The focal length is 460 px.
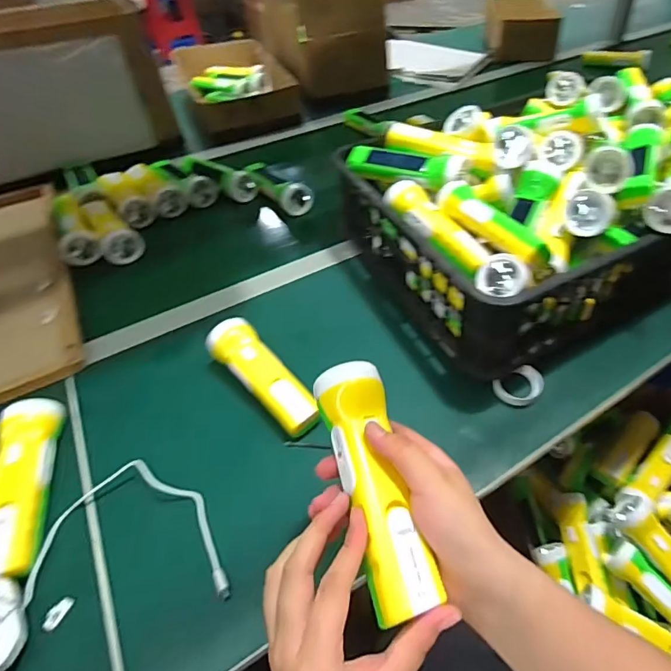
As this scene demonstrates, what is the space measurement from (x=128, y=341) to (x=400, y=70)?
99.3cm

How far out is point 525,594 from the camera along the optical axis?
290mm

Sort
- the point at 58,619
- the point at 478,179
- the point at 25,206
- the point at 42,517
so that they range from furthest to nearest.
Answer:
1. the point at 25,206
2. the point at 478,179
3. the point at 42,517
4. the point at 58,619

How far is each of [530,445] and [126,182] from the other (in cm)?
82.6

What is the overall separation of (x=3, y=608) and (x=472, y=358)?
0.483 meters

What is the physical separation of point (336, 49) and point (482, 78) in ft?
1.359

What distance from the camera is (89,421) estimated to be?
1.930ft

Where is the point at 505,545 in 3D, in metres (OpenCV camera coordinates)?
(0.112, 0.135, 0.299)

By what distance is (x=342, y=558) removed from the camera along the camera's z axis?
29.6 centimetres

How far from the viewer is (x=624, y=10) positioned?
1233 mm

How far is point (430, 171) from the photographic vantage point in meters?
0.590

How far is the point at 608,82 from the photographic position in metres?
0.657

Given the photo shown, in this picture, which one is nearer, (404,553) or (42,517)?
(404,553)

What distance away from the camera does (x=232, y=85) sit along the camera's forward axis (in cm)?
112.5

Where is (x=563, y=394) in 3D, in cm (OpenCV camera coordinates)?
(29.2, 7.3, 55.6)

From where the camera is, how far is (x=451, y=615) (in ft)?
0.920

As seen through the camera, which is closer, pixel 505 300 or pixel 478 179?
pixel 505 300

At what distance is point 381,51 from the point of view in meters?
1.048

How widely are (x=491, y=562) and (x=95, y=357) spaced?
0.544m

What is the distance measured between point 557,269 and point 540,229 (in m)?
0.062

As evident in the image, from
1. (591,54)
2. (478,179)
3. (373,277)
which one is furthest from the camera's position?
(591,54)

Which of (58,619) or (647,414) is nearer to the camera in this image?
(58,619)

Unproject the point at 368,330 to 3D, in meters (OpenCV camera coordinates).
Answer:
(0.051, -0.010, 0.630)
